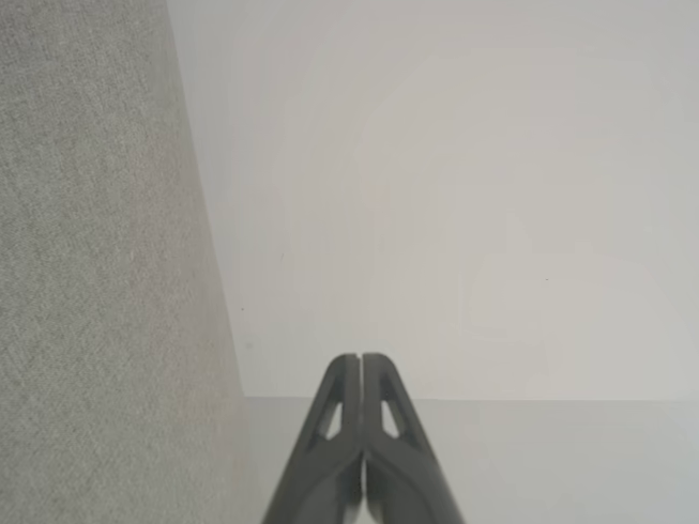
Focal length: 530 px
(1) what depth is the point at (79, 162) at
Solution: about 221 mm
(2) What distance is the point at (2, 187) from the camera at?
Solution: about 178 mm
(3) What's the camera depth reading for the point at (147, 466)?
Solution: about 280 mm
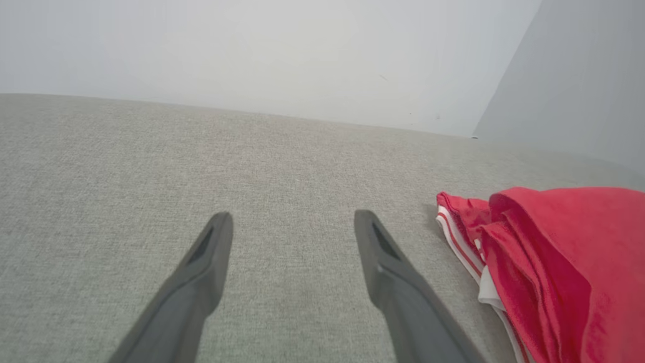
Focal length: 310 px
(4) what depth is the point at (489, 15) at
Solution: about 539 mm
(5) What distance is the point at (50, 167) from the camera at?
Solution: about 228 mm
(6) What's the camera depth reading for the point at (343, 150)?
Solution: about 331 mm
